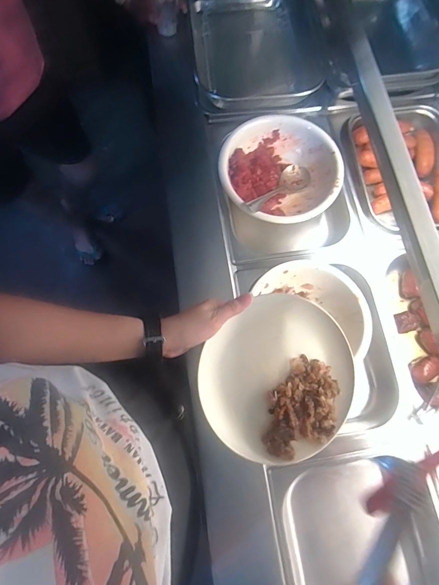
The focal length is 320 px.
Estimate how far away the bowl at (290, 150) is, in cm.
68.5
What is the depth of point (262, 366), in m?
0.433
